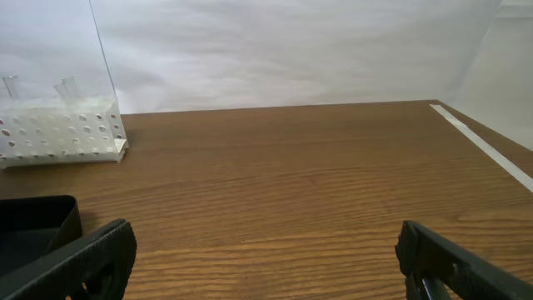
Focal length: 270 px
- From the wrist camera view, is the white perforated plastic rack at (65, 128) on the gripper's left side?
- Yes
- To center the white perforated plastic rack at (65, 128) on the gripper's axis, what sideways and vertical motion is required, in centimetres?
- Left 30.8 cm and down 8.9 cm
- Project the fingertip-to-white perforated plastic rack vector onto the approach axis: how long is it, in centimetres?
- Approx. 29.8 cm
